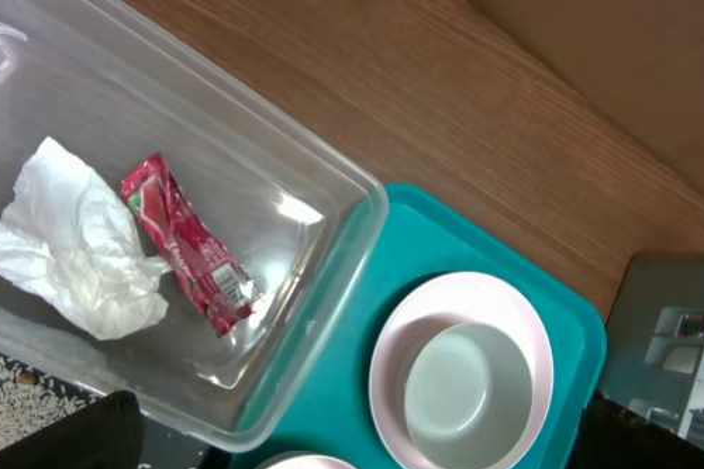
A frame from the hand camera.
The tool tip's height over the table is 282 millimetres.
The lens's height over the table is 374 millimetres.
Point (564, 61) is 18 millimetres above the table.
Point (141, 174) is 23 millimetres above the table.
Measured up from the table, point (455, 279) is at 19 millimetres.
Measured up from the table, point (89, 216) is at 31 millimetres.
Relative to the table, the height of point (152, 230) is 26 millimetres.
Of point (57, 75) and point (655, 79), point (655, 79) is higher.
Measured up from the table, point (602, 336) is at 19 millimetres.
